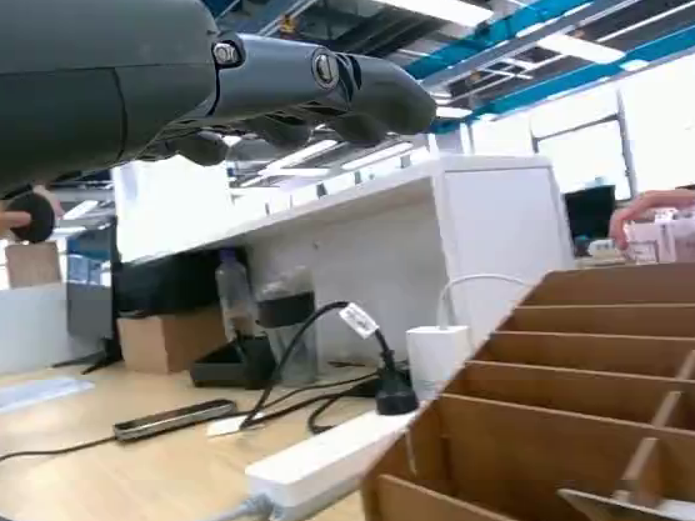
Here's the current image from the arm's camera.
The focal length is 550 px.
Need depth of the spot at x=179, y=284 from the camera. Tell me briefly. Roughly 1.067 metres.
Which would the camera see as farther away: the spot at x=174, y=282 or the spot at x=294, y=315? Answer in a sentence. That would be the spot at x=174, y=282.
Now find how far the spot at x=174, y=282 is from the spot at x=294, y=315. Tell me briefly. About 0.411 metres apart.
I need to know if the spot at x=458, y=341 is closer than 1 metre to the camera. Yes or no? yes
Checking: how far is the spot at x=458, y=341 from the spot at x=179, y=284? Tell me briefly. Around 0.741 metres.
